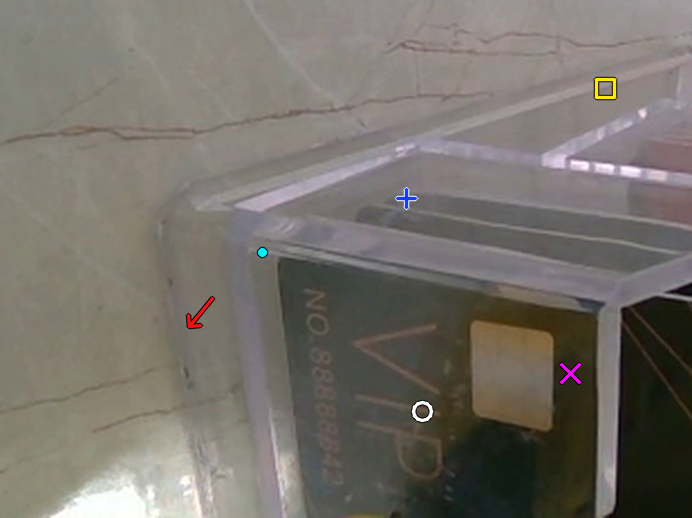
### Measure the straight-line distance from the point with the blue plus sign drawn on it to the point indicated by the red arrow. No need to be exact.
~1 in.

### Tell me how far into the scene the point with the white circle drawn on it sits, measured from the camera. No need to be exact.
~3 in.

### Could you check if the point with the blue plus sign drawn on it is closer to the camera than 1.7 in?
No.

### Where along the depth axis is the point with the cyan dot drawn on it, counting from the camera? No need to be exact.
~4 in.

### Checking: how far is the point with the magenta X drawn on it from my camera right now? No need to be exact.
~3 in.

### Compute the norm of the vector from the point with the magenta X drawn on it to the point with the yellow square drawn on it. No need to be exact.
~3 in.

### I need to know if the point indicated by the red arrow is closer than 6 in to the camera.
Yes.

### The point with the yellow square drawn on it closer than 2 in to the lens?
No.

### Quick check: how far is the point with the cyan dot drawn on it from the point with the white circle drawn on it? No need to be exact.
~1 in.

